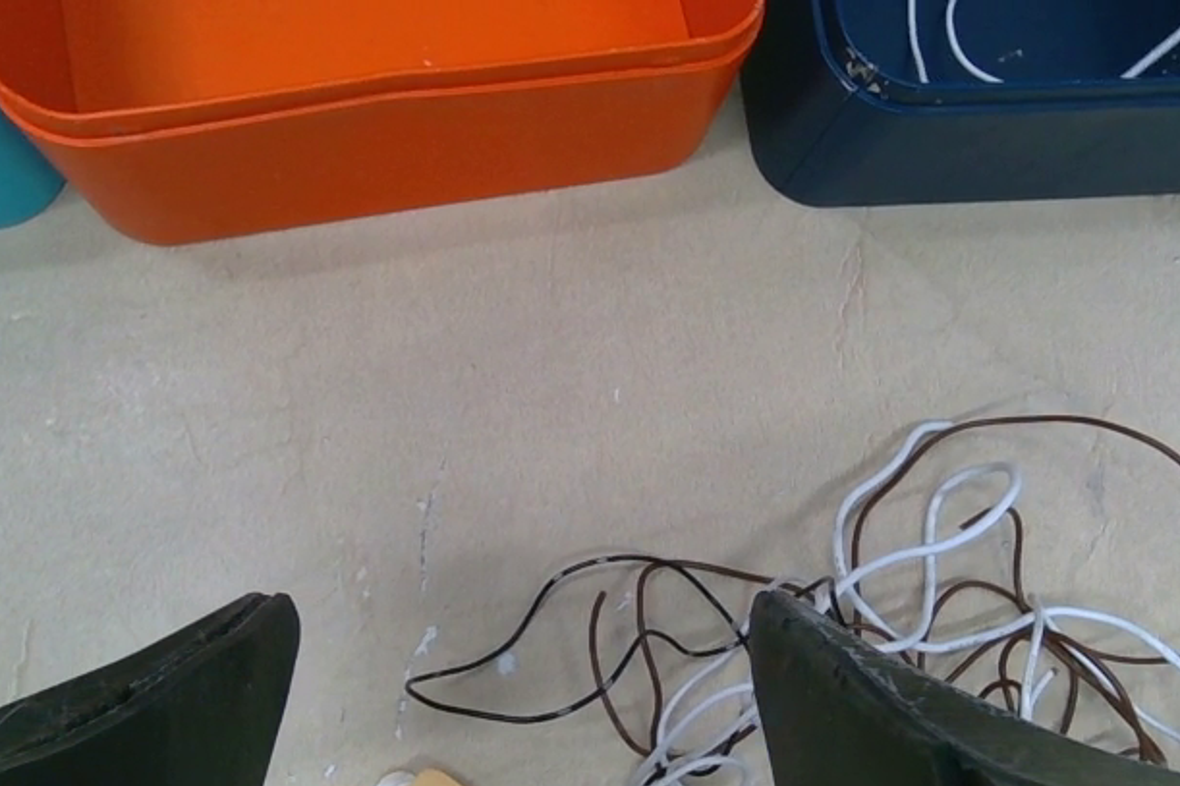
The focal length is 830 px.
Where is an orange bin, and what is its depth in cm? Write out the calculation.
Position in the image: (234, 116)
Edge pixels: (14, 121), (709, 121)
Apparent size = 709 − 14 = 695 px
Real size ≈ 17.0 cm
Distance = focal length × real size / apparent size = 830 × 17.0 / 695 = 20.3 cm
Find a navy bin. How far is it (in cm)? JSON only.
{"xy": [866, 136], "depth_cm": 21.9}
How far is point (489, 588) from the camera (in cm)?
22.8
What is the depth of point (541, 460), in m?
0.236
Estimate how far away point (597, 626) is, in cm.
23.0
